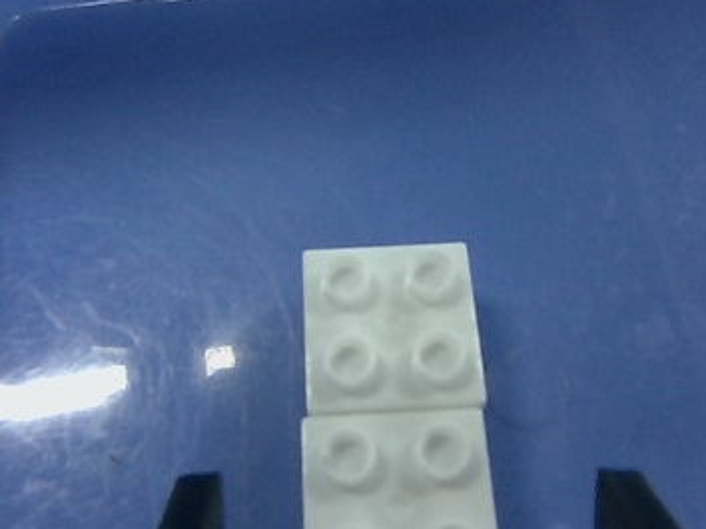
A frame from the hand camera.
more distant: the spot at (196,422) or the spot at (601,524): The spot at (196,422).
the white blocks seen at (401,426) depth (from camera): 16.6 cm.
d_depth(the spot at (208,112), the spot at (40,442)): 3.4 cm.
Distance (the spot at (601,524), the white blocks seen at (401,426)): 3.6 cm.
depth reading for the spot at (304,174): 21.1 cm.
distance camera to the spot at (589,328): 19.5 cm.
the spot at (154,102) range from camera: 22.0 cm.
